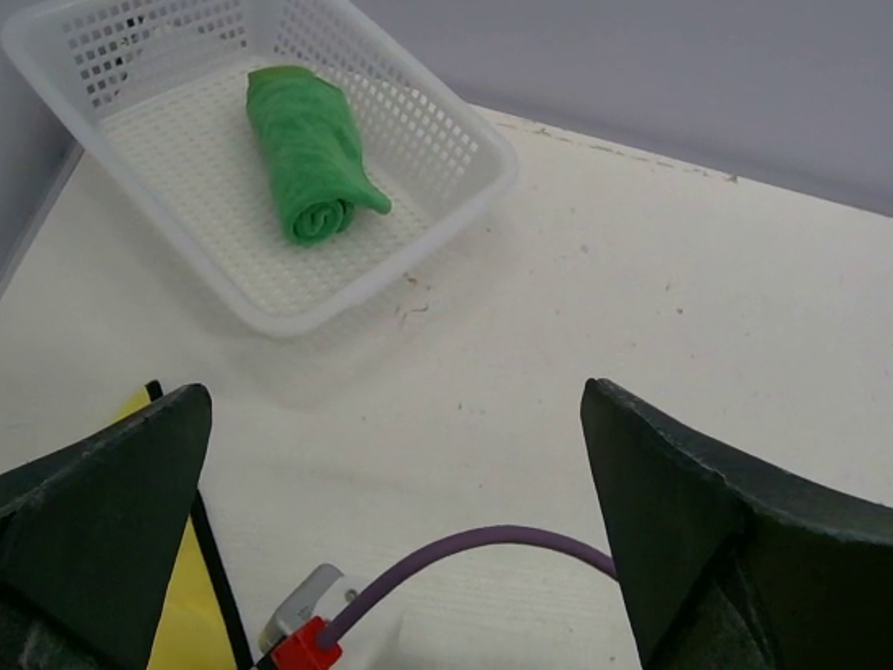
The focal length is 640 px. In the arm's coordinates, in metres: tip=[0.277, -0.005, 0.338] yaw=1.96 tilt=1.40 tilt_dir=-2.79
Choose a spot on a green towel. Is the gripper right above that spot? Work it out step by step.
Green towel: pixel (312, 158)
Where the gripper would land: (311, 577)
Error right in the image ~ -0.033 m
Error up in the image ~ 0.297 m
Image right, in the arm's axes = (cos(yaw), sin(yaw)) = (cos(1.96), sin(1.96)) = (-0.379, 0.925)
Image up, in the arm's axes = (-sin(yaw), cos(yaw)) = (-0.925, -0.379)
Move = error right * image right + error up * image up = -0.033 * (-0.379, 0.925) + 0.297 * (-0.925, -0.379) = (-0.262, -0.143) m
New position = tip + move = (0.277, -0.005) + (-0.262, -0.143) = (0.015, -0.148) m
Length of the move = sqrt((-0.262)**2 + (-0.143)**2) = 0.298 m
Lined up (within 0.02 m)? 0.298 >= 0.02, so no
